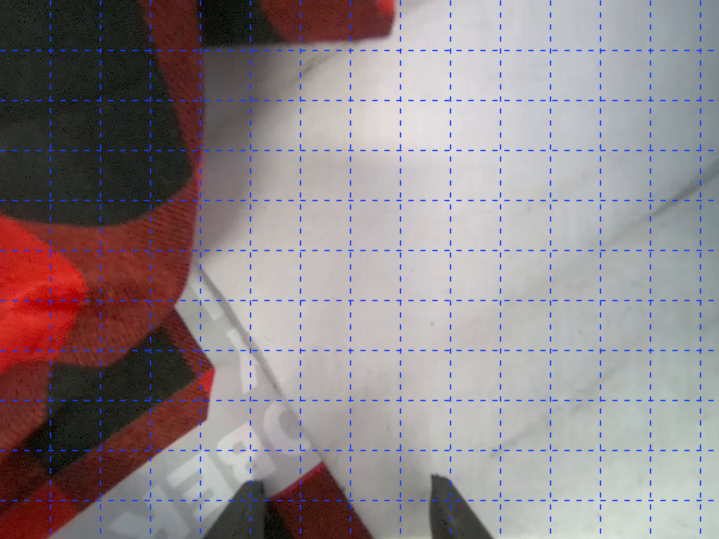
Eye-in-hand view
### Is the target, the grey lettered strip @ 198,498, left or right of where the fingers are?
left

